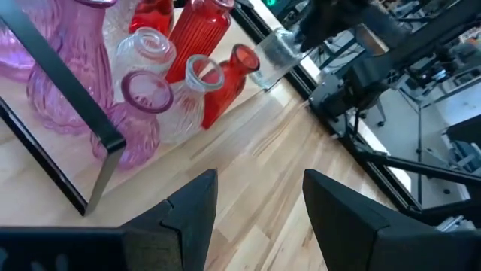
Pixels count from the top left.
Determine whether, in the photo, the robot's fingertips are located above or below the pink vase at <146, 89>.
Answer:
below
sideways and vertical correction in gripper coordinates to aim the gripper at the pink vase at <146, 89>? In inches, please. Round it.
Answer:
left 3 in, up 1 in
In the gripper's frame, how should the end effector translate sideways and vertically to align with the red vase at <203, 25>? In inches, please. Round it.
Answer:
left 2 in, up 3 in
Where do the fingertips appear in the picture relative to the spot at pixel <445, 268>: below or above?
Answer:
above
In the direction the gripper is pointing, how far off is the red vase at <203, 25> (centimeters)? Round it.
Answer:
19 cm
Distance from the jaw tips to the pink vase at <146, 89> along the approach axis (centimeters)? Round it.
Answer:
8 cm
